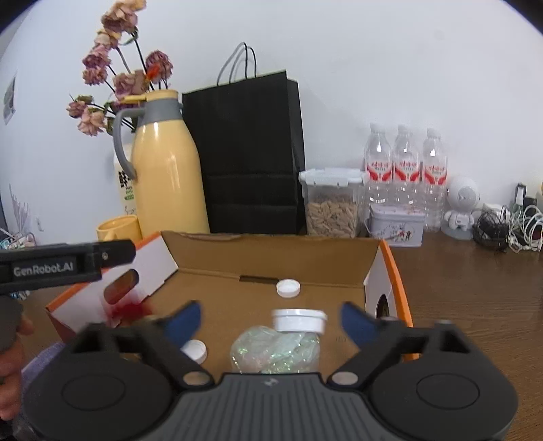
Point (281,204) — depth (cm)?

49 centimetres.

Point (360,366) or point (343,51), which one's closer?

Point (360,366).

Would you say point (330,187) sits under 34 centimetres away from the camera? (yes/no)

No.

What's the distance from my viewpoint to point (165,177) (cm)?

39 centimetres.

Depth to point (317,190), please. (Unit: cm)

44 centimetres.

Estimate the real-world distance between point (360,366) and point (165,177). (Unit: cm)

42 centimetres.

